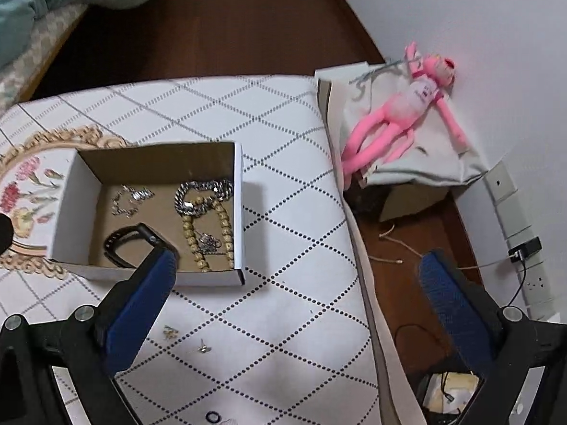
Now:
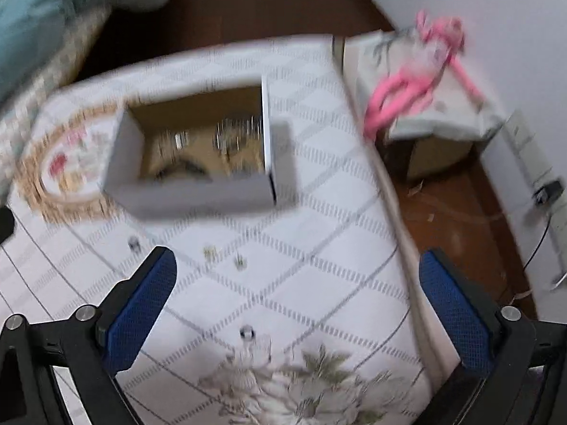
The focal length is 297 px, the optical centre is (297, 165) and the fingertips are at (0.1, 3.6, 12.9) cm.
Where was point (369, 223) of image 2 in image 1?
[344, 312]
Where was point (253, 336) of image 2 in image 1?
[219, 420]
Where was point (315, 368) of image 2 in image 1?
out of view
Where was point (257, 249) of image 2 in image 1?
[223, 333]
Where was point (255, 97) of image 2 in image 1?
[226, 156]
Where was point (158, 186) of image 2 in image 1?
[112, 257]
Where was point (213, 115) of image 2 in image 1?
[177, 171]
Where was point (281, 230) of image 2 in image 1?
[249, 315]
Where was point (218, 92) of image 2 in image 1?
[185, 145]
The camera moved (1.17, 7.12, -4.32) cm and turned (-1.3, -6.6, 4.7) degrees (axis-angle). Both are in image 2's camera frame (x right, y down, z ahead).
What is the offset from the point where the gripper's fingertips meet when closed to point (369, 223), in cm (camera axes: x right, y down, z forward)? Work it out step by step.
Same point in image 1: (344, 312)
Lens distortion: too large to triangulate
Estimated depth: about 29.7 cm
Right of the camera: about 7.5 cm
Down from the camera: about 6.0 cm
From the fingertips = (right, down, depth) - fingertips = (7.5, 6.0, 29.7) - (0.1, 3.6, 12.9) = (7.4, 2.4, 16.8) cm
Between the fingers? no
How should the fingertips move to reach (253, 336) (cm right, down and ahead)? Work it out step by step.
Same point in image 1: (219, 420)
Lens distortion: too large to triangulate
Estimated depth: about 24.1 cm
Right of the camera: about -4.1 cm
Down from the camera: about 15.9 cm
From the fingertips = (right, down, depth) - fingertips = (-4.1, 15.9, 24.1) - (0.1, 3.6, 12.9) = (-4.2, 12.3, 11.2) cm
Between the fingers? no
